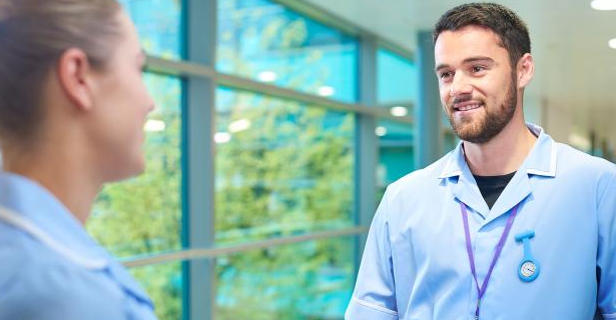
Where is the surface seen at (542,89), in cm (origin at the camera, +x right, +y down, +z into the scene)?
(326, -98, 1044)

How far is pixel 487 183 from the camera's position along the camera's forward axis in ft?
5.91

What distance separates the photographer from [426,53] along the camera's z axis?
677cm

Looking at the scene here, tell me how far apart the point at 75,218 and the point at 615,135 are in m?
22.6

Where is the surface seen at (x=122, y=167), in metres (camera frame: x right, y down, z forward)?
(-0.22, 0.01, 0.88)

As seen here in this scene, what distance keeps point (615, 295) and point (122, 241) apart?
3.21 m

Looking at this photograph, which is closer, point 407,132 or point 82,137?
point 82,137

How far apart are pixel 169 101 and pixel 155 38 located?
15.7 inches

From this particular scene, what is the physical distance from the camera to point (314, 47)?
21.2 ft

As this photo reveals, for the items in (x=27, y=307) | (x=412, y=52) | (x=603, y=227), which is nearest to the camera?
(x=27, y=307)

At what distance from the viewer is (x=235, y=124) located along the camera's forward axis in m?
5.32

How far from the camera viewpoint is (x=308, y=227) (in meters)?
6.38

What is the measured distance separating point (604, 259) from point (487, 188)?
0.31 metres

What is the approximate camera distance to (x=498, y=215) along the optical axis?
1.69 meters

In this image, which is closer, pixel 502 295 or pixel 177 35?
pixel 502 295

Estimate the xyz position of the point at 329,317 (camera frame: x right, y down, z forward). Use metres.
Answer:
(0.19, 1.45, 6.85)

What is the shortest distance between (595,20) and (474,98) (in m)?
4.86

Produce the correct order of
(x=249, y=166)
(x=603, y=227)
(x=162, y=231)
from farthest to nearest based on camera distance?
(x=249, y=166) > (x=162, y=231) > (x=603, y=227)

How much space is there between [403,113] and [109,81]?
723cm

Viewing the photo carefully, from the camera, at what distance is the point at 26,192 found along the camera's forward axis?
77 cm

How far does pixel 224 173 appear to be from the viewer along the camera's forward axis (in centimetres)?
524

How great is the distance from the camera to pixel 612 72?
8.95m

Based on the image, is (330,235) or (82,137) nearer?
(82,137)
